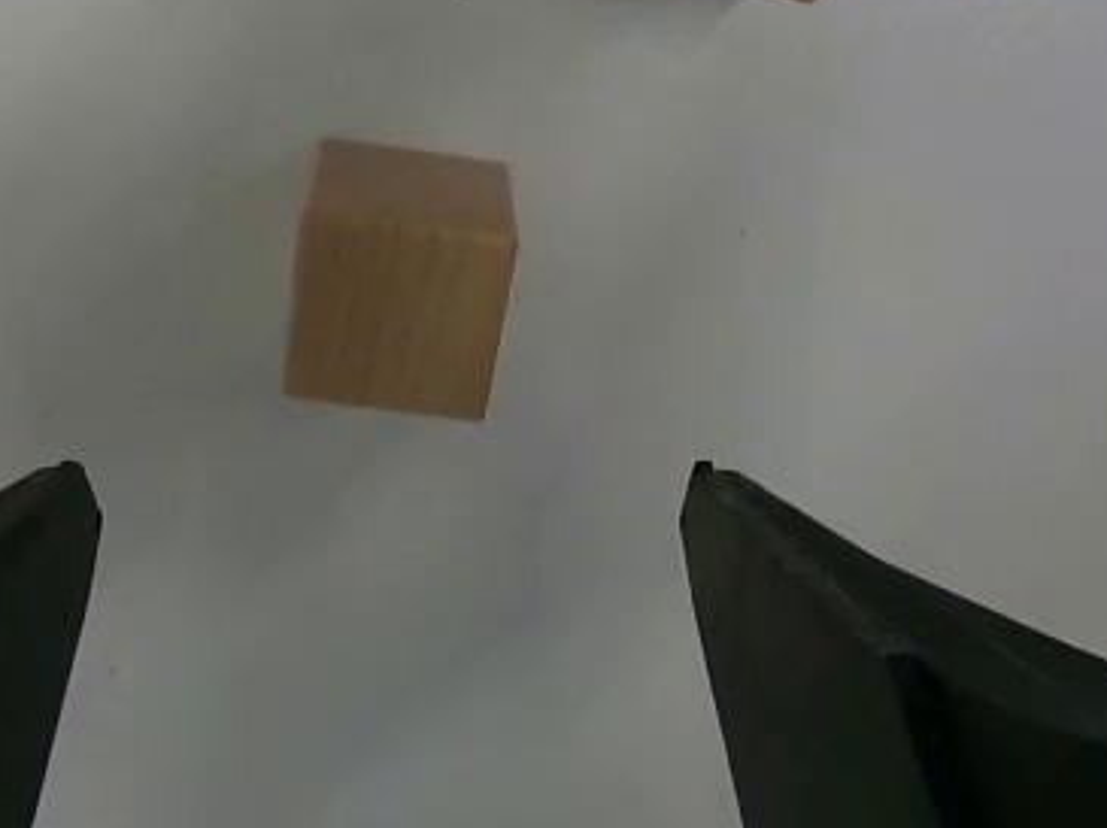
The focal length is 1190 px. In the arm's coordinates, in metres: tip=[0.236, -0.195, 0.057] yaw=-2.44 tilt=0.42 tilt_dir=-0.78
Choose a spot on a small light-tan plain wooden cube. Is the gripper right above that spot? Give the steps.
Small light-tan plain wooden cube: pixel (401, 277)
Where the gripper would land: (394, 407)
Gap right in the picture ≈ 0.001 m
Gap up in the picture ≈ 0.020 m
Picture right, in the arm's axes = (cos(yaw), sin(yaw)) = (cos(-2.44), sin(-2.44)) = (-0.764, -0.645)
Picture up, in the arm's axes = (-sin(yaw), cos(yaw)) = (0.645, -0.764)
Move = gap right * picture right + gap up * picture up = 0.001 * (-0.764, -0.645) + 0.020 * (0.645, -0.764) = (0.012, -0.016) m
Goal = tip + move = (0.236, -0.195) + (0.012, -0.016) = (0.248, -0.211) m
Length of the move = sqrt(0.012^2 + (-0.016)^2) = 0.02000 m
Lined up (within 0.02 m)? 0.02000 >= 0.02, so no
